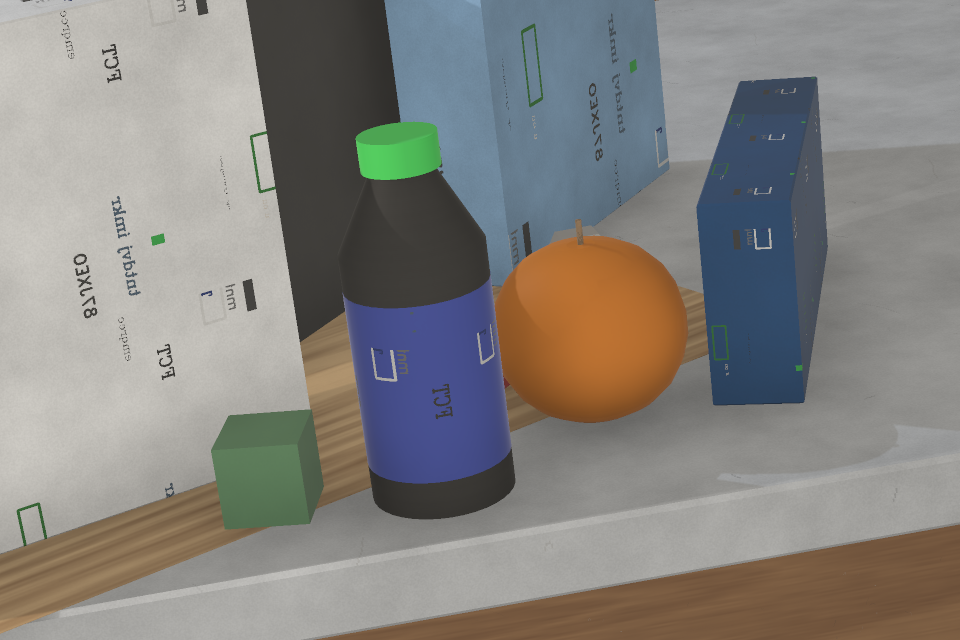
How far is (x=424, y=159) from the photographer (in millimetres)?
751

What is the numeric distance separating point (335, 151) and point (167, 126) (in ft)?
0.696

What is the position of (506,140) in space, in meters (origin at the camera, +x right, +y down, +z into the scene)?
(0.013, -0.086, 1.000)

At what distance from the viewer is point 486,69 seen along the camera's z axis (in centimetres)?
98.0

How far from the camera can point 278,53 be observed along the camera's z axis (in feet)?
3.115

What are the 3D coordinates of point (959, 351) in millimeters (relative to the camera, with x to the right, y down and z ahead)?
(202, 13, 877)

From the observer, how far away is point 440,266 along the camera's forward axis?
0.751 meters

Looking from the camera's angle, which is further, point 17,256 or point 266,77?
point 266,77

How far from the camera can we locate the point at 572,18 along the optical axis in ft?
3.455

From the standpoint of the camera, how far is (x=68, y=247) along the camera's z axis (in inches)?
30.80

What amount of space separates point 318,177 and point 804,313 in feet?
0.829

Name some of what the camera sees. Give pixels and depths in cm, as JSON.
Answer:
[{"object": "cube", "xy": [268, 469], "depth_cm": 78.5}, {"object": "bottle", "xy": [423, 334], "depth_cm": 75.7}]

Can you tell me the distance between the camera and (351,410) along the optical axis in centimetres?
89.4

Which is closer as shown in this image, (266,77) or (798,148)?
(798,148)

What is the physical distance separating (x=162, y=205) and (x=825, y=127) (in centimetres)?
53.4

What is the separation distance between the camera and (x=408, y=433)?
77.2cm

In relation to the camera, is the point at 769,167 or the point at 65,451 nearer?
the point at 65,451

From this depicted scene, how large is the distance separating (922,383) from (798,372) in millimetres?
53
